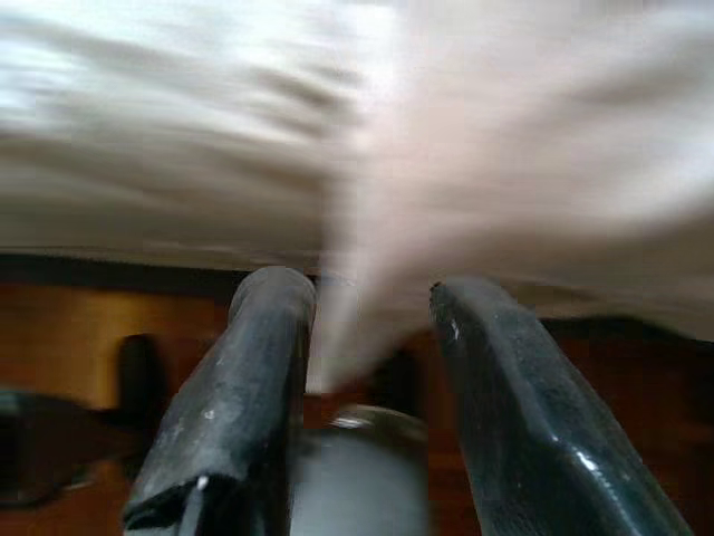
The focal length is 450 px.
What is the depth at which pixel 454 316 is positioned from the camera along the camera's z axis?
0.087m

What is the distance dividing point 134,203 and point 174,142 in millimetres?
38

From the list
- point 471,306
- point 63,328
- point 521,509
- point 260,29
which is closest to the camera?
point 521,509

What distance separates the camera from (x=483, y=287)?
0.091m

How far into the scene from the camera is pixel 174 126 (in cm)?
19.9

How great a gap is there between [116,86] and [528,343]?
0.208m

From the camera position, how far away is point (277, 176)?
20.0 centimetres

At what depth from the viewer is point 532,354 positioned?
66 mm

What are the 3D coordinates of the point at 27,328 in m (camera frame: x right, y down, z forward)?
(-0.669, 0.134, 0.896)

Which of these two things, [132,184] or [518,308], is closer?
[518,308]

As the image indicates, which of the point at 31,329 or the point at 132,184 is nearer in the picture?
the point at 132,184

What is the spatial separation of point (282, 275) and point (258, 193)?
12.3cm

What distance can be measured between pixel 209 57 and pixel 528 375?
0.193 m

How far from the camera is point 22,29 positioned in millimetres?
200

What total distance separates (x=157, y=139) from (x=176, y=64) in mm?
34

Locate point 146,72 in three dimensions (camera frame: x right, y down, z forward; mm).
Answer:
(-94, -85, 197)

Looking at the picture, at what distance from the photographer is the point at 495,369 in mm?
65

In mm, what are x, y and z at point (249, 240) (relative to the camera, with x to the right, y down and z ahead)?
(-55, -11, 227)

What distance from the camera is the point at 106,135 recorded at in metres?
0.201

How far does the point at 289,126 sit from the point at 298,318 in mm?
137

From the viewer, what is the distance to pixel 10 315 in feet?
2.948

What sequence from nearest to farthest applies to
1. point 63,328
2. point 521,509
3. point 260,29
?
point 521,509, point 260,29, point 63,328

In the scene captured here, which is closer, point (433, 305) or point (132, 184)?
point (433, 305)
